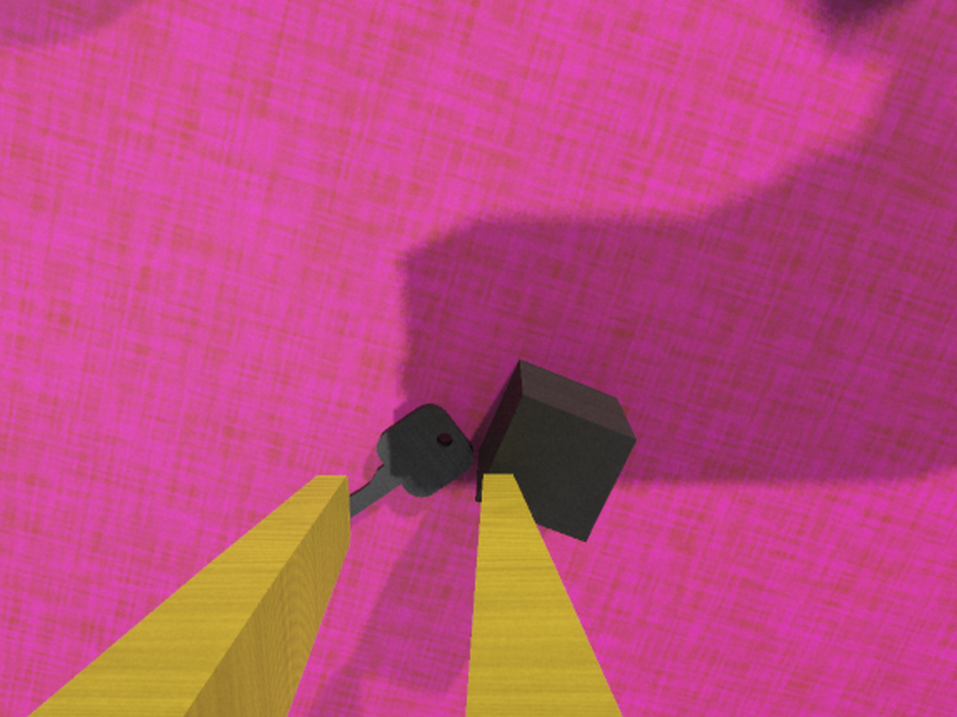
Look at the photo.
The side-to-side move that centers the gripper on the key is 0.003 metres left.
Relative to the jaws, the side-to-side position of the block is 0.031 metres right.
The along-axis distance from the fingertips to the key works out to 0.027 metres.
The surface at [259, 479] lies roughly 0.054 metres from the fingertips.
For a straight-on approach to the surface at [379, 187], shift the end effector 0.010 metres left and 0.069 metres up.
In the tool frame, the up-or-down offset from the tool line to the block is 0.013 metres up.
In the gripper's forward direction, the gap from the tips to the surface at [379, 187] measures 0.025 metres.
